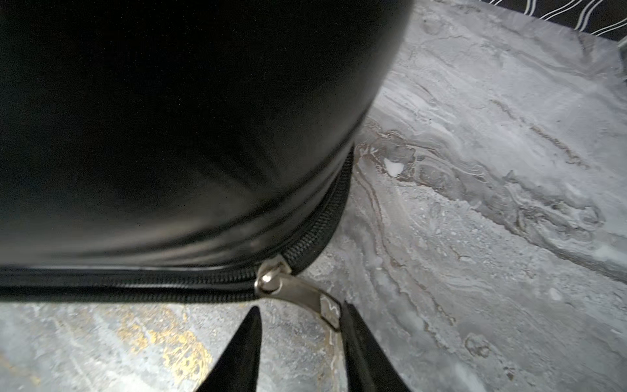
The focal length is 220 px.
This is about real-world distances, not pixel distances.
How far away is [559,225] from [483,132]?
0.373 feet

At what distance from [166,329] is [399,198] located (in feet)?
0.738

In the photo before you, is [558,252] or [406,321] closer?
[406,321]

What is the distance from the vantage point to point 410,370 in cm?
17.7

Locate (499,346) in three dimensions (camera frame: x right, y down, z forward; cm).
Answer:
(15.5, 11.7, 19.1)

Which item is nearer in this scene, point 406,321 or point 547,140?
point 406,321

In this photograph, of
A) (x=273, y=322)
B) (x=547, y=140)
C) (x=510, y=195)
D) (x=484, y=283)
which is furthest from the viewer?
(x=547, y=140)

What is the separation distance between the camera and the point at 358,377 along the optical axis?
77 mm

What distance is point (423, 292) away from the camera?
0.644ft

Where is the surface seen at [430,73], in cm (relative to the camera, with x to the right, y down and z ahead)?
(14.8, -14.5, 28.3)

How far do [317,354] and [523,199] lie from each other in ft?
0.827

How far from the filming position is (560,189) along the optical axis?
248 millimetres

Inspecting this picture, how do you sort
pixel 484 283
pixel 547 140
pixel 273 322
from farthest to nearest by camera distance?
pixel 547 140 → pixel 484 283 → pixel 273 322

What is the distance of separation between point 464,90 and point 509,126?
2.54 inches

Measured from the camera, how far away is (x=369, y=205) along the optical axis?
215 millimetres

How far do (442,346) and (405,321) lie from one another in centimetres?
3.4

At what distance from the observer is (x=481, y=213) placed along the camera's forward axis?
0.227 metres

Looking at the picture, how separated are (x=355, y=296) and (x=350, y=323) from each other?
0.369 feet

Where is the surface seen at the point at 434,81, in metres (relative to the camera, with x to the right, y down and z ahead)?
(0.149, -0.133, 0.278)

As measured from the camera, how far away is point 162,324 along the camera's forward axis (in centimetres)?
16.6

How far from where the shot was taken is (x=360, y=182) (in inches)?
8.75

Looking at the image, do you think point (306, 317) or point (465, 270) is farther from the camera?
point (465, 270)

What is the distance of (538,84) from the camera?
29.9cm
